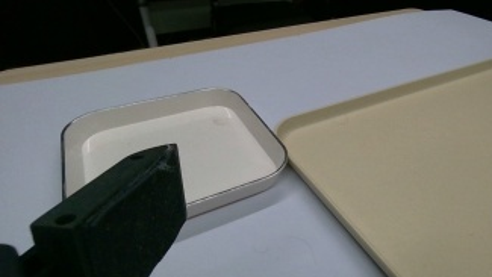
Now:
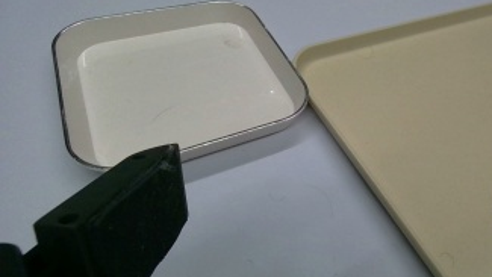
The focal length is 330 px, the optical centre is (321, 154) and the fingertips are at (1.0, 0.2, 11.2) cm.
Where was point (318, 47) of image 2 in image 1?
[297, 117]
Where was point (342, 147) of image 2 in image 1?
[323, 200]
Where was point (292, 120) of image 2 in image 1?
[275, 178]
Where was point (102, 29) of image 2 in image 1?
[106, 119]
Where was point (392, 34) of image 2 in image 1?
[364, 102]
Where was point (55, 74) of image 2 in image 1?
[60, 157]
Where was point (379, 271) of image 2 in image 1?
out of view
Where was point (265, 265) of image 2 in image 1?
out of view
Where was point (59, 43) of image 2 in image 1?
[68, 132]
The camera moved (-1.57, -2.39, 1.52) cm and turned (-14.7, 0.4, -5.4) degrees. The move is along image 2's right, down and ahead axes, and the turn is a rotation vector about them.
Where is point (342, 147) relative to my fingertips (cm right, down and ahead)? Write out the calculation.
In image 1: (323, 200)
Lens distortion: small
Without the rotation = (323, 200) rotated by (14.7, -0.4, 5.4) degrees = (320, 115)
Shift in y = 115 - 147 = -32 px
Pixels from centre = 115 - 154 = -39 px
Depth = (focal length · move down - pixels from centre · move ahead) / shift = (330 · (-2.39) - (-39) · 1.52) / (-32) = (-788.7 - (-59.28)) / (-32) = -729.42 / (-32) = 22.8 cm
Right of the camera = (x - centre x) · depth / focal length = (342 - 321) · 22.8 / 330 = 1.5 cm
Down from the camera = (y - centre y) · depth / focal length = (147 - 154) · 22.8 / 330 = -0.5 cm
Offset = (right, down, depth) - fingertips = (1.5, -0.5, 22.8) - (1.0, 0.2, 11.2) = (0.5, -0.7, 11.6) cm
Would closing now pinch that exact spot? no
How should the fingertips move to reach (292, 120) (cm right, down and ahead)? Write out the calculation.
In image 1: (275, 178)
Lens distortion: small
Without the rotation = (275, 178) rotated by (14.7, -0.4, 5.4) degrees = (274, 88)
Shift in y = 88 - 120 = -32 px
Pixels from centre = 88 - 154 = -66 px
Depth = (focal length · move down - pixels from centre · move ahead) / shift = (330 · (-2.39) - (-66) · 1.52) / (-32) = (-788.7 - (-100.32)) / (-32) = -688.38 / (-32) = 21.5 cm
Right of the camera = (x - centre x) · depth / focal length = (292 - 321) · 21.5 / 330 = -1.9 cm
Down from the camera = (y - centre y) · depth / focal length = (120 - 154) · 21.5 / 330 = -2.2 cm
Offset = (right, down, depth) - fingertips = (-1.9, -2.2, 21.5) - (1.0, 0.2, 11.2) = (-2.9, -2.4, 10.3) cm
Would closing now pinch that exact spot? no
